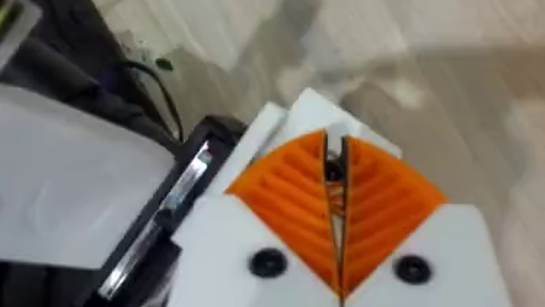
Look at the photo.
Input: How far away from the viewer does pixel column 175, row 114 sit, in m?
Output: The depth is 0.435 m.
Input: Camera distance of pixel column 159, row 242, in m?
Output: Maybe 0.236 m.
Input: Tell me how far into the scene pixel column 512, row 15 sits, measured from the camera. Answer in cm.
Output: 35.1 cm.
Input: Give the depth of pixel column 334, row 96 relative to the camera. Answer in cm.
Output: About 39.8 cm from the camera.
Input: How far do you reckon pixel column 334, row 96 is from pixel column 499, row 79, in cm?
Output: ~12.0 cm
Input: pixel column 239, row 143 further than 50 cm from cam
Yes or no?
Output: No.
